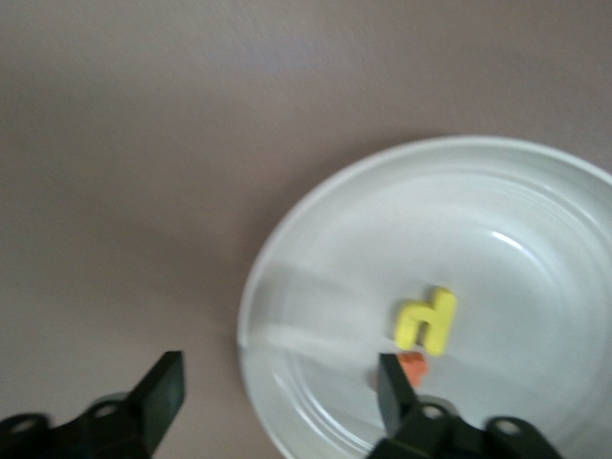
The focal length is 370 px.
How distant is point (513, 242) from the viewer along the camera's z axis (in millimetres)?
171

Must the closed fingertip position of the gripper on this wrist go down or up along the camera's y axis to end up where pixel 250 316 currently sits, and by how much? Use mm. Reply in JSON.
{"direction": "up", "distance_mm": 19}

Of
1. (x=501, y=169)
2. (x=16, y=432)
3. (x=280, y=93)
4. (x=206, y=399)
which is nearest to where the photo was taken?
(x=16, y=432)

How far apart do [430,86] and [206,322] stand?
0.170 metres

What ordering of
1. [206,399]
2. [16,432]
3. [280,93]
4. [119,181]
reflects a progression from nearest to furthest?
[16,432] < [280,93] < [119,181] < [206,399]

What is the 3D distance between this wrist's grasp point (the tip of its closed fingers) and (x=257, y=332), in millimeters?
29

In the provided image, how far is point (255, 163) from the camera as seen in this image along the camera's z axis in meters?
0.186

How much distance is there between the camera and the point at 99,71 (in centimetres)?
18.7

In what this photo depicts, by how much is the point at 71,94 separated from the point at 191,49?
0.234 ft

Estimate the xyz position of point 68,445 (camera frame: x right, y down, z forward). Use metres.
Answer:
(-0.066, 0.059, 0.101)

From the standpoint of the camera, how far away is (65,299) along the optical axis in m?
0.222

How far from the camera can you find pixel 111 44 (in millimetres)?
183

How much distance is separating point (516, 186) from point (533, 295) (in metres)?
0.055

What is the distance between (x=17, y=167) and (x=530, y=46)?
10.52 inches

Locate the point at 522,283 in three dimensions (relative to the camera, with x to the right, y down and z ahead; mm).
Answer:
(102, 25, 175)

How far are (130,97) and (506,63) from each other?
17.9cm

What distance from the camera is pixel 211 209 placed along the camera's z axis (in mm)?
195

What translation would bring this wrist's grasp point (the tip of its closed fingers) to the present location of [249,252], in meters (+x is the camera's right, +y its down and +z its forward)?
(-0.021, -0.048, 0.034)

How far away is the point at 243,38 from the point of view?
0.173 m

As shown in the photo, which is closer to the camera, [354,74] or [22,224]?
[354,74]

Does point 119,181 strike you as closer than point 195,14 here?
No

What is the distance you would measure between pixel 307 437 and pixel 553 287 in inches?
5.80

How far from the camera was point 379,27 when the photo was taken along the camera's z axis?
6.45 inches

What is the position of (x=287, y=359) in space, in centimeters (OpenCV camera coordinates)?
(-1.1, 6.9, 19.8)

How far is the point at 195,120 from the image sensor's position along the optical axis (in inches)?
7.30

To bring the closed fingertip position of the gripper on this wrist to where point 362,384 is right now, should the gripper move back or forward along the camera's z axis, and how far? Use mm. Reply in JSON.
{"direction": "forward", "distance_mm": 36}
